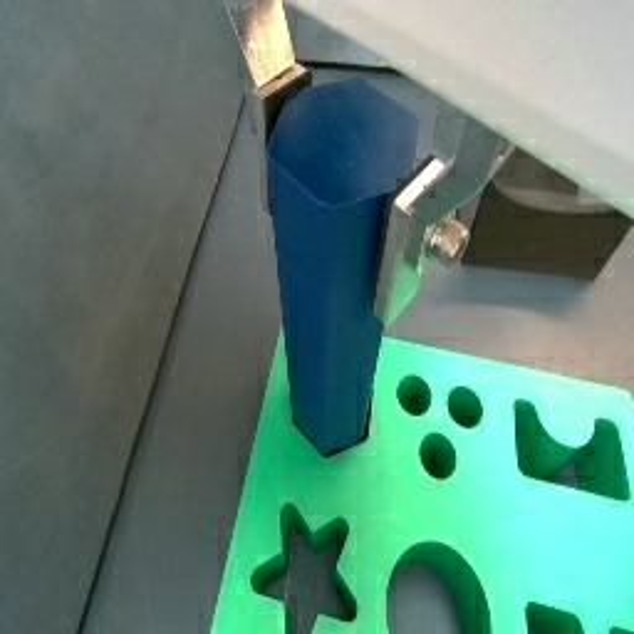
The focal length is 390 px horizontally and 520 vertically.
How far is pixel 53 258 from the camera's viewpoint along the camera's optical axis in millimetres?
269

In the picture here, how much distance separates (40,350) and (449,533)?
0.266m

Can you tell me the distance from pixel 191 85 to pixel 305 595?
1.261 feet

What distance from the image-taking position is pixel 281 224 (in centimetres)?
13.9

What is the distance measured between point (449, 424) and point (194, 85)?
36.6 centimetres

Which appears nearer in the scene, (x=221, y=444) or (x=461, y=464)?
(x=461, y=464)

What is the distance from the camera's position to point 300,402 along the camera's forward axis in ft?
0.686

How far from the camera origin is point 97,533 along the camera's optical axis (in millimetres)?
255

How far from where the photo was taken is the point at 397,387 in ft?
0.837

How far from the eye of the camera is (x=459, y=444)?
0.236 meters

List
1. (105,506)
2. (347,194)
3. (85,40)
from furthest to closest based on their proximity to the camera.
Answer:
(85,40) → (105,506) → (347,194)

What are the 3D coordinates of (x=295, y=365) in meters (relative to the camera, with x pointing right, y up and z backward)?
(-0.007, -0.017, -0.190)

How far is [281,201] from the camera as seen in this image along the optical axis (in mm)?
132

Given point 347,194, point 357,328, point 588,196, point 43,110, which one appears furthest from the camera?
point 588,196

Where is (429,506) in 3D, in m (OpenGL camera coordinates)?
(0.069, -0.080, -0.221)

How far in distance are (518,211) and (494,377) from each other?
0.122 metres

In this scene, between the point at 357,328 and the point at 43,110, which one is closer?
the point at 357,328

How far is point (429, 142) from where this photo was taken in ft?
1.434

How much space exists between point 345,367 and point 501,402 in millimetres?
133

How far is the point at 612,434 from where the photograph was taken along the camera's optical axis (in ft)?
0.793

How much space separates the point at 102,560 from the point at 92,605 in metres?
0.020

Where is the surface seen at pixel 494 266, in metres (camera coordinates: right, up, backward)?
(0.171, 0.037, -0.358)

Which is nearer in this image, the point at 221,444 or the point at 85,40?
the point at 221,444
